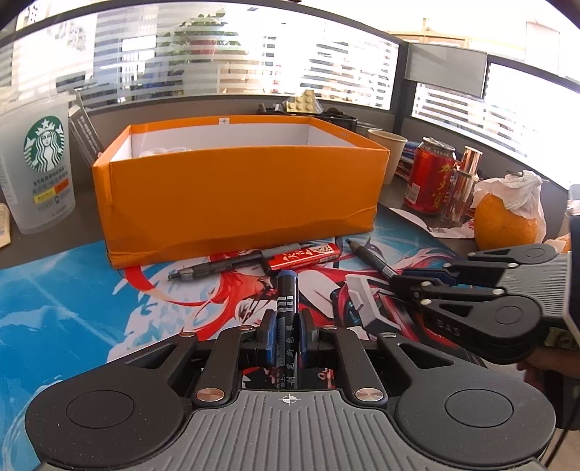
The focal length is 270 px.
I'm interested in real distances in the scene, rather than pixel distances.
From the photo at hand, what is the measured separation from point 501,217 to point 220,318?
1.097 ft

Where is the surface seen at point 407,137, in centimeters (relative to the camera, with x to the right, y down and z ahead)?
(32.2, -31.2, 65.3)

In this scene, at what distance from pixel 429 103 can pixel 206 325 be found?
714mm

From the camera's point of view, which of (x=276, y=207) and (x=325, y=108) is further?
(x=325, y=108)

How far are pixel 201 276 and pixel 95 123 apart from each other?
39.6cm

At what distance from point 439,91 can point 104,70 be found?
74.1 cm

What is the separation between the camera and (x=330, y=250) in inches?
10.44

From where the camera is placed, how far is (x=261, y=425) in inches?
1.97

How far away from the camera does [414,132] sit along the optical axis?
0.63 meters

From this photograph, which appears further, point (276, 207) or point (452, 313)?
point (276, 207)

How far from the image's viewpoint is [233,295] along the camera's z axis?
216 mm

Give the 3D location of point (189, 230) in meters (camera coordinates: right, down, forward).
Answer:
(-0.091, -0.017, 0.227)

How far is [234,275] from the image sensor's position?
0.773 feet

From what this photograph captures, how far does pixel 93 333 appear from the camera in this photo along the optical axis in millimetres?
160

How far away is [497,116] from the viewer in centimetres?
40.8

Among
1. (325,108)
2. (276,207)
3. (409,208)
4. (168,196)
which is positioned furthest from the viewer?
(325,108)

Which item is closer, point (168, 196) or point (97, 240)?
point (168, 196)

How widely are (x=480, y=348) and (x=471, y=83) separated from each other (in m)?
0.61

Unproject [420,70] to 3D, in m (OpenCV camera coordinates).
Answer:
(0.339, -0.475, 0.537)

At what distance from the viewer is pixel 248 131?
0.38 m

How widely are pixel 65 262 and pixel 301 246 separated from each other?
260 mm

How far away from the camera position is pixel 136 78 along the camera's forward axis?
1.164 ft

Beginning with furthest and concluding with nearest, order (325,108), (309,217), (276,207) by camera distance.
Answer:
(325,108) → (309,217) → (276,207)
